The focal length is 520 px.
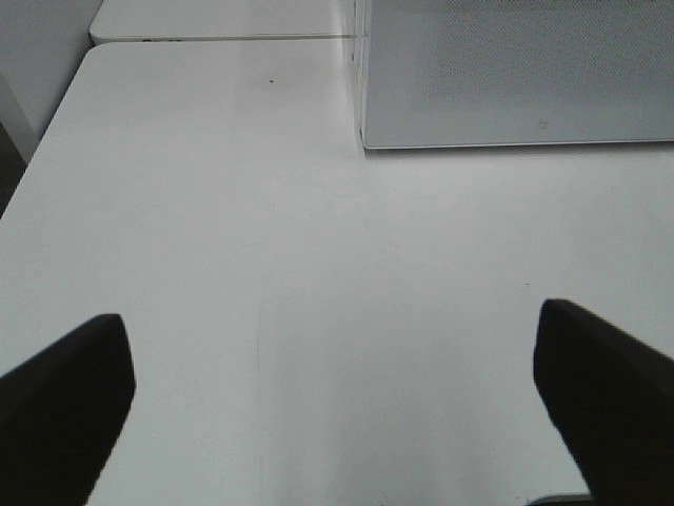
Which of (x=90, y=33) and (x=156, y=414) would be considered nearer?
(x=156, y=414)

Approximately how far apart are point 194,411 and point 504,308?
0.795 feet

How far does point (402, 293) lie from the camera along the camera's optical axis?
41.9cm

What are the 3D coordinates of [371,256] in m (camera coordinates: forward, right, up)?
(0.445, 0.031, -0.023)

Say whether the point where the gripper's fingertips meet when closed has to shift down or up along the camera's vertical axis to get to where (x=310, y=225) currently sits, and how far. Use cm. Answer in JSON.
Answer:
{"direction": "up", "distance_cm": 3.6}

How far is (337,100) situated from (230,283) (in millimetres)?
272

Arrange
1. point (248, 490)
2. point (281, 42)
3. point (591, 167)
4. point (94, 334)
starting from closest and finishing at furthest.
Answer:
point (94, 334) < point (248, 490) < point (591, 167) < point (281, 42)

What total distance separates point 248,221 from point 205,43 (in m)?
0.330

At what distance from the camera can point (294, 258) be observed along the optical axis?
0.444m

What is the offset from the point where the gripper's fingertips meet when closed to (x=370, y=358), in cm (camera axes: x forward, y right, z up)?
(26.0, 2.6, -6.3)

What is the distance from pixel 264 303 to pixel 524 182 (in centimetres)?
27.4

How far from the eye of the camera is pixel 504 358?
380mm

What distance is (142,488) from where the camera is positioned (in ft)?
1.066

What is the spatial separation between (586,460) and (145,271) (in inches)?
15.49

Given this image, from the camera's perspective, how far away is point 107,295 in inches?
16.60

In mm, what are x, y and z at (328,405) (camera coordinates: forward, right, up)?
(358, -5, -120)

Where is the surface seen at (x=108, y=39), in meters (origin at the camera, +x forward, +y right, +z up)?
(0.695, -0.300, 0.252)

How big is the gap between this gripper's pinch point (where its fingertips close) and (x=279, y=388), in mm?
262

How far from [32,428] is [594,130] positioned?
537 mm

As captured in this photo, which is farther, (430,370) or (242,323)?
(242,323)

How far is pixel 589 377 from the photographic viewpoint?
0.330ft

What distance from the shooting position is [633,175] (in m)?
0.505

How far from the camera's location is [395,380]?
0.370 metres

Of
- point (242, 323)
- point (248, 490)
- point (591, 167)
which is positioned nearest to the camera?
point (248, 490)

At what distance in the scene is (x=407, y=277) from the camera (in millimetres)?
430

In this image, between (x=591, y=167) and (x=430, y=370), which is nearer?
(x=430, y=370)

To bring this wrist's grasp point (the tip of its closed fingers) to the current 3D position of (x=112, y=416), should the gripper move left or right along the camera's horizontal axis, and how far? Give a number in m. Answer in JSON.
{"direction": "left", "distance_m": 0.047}
